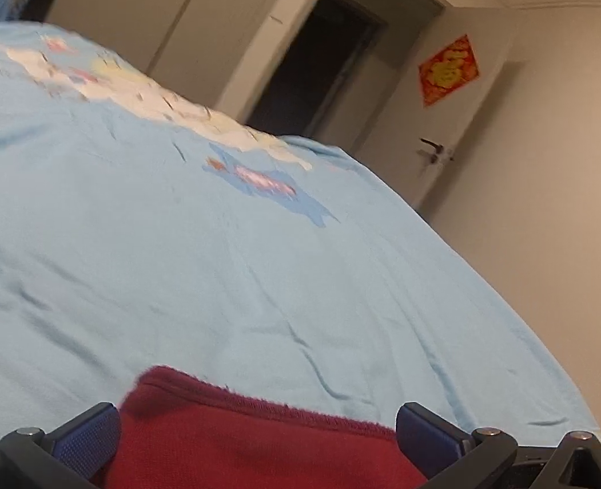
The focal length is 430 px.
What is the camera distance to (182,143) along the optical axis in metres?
0.700

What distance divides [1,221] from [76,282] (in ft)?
0.231

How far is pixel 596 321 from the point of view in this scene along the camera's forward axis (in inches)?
56.51

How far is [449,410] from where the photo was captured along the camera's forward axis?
0.342 metres

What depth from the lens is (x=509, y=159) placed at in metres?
2.247

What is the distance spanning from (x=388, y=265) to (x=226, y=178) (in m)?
0.277

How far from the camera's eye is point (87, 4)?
7.458 ft

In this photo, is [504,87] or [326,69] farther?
[326,69]

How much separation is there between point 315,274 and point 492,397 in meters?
0.235

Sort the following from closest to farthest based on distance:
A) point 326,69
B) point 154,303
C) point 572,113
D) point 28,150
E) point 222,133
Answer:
point 154,303 → point 28,150 → point 222,133 → point 572,113 → point 326,69

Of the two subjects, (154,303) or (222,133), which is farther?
(222,133)

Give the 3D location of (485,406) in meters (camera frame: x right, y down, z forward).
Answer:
(0.189, 0.154, 0.380)

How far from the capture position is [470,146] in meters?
2.597

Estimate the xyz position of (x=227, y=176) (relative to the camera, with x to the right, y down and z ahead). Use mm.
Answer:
(-110, -106, 648)

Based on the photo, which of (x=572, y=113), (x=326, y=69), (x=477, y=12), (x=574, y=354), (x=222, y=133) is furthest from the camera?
(x=326, y=69)

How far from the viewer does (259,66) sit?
105.92 inches

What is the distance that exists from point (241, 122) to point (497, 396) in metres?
2.705

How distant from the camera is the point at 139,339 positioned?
0.212 meters

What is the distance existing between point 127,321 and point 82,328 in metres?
0.031

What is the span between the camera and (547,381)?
573mm

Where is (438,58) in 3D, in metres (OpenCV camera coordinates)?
(0.914, -1.241, 2.550)

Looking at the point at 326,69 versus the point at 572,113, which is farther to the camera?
the point at 326,69

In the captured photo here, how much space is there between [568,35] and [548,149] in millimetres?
903
